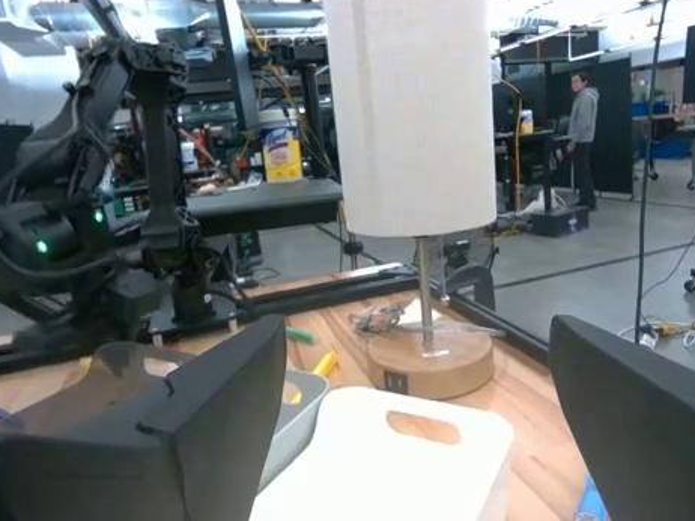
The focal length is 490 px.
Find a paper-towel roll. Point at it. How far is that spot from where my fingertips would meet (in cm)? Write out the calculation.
Where the fingertips would meet: at (421, 337), depth ≈ 10.9 cm
Paper-towel roll: at (406, 23), depth ≈ 38.7 cm
Forward = object depth - fingertip depth = 38.7 - 10.9 = 27.8 cm
Right of the fingertips ≈ 1.6 cm
Down from the fingertips ≈ -20.2 cm
Distance = sqrt(forward^2 + right^2 + down^2) = sqrt(27.8^2 + 1.6^2 + (-20.2)^2) = 34.4 cm
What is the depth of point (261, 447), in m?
0.088
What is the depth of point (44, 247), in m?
0.463
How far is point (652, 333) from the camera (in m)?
2.542
